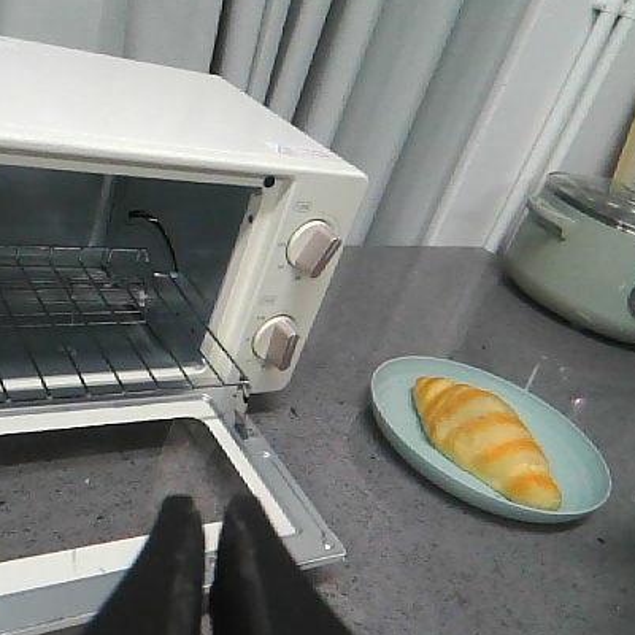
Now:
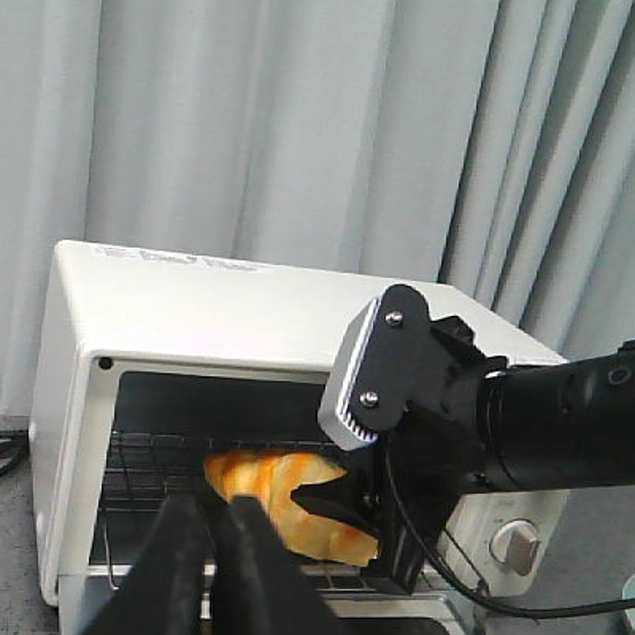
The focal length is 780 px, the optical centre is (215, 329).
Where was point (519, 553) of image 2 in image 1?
[280, 348]
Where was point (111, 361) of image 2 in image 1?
out of view
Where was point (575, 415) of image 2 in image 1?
moved
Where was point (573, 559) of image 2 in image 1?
[330, 355]
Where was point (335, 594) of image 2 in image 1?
[94, 402]
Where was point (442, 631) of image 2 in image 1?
[204, 428]
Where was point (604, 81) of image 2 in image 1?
out of view
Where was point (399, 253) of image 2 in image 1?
[166, 43]
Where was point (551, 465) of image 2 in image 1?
moved
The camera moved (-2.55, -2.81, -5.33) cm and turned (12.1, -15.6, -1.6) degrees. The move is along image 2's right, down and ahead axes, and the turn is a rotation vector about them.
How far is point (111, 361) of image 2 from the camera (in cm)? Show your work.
Match in image 1: out of view, so can't triangulate
Depth ≈ 44.1 cm
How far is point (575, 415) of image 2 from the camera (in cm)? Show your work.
Match in image 1: it moved, so can't triangulate
Depth ≈ 32.0 cm
